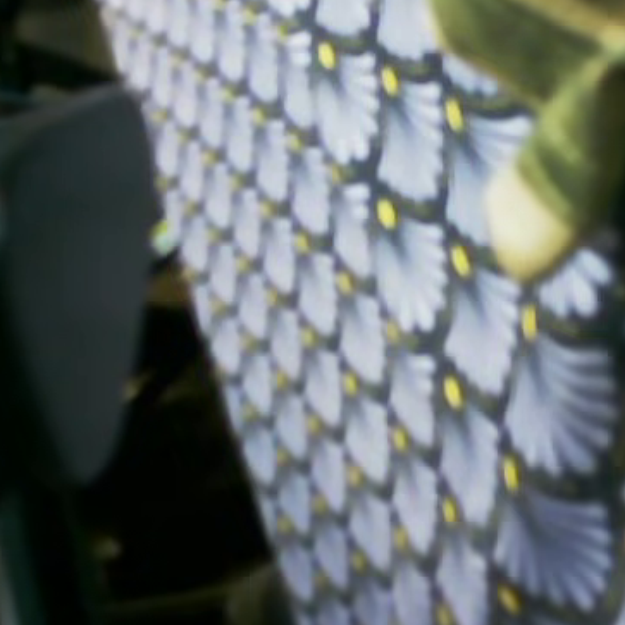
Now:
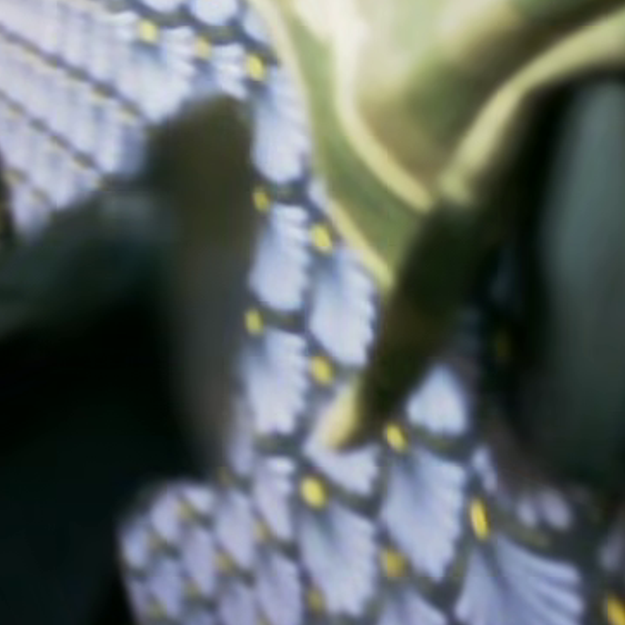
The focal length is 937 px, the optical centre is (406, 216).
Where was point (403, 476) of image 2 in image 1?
[555, 368]
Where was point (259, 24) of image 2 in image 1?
out of view
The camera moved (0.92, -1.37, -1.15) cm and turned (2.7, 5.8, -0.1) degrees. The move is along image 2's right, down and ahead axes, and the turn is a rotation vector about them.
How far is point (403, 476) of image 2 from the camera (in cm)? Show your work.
Same point in image 1: (555, 368)
Lens distortion: small
With the camera's turn undone = (555, 368) rotated by (-2.7, -5.8, 0.1) degrees = (460, 412)
Shift in y = 412 - 476 = -64 px
Pixels from centre = 412 - 216 = 196 px
Depth = (focal length * move down - pixels from centre * move ahead) / shift = (937 * (-1.37) - 196 * (-1.15)) / (-64) = (-1283.69 - (-225.4)) / (-64) = -1058.29 / (-64) = 16.5 cm
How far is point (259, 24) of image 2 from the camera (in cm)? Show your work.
Same point in image 1: out of view, so can't triangulate
Depth by eye ~ 17.5 cm
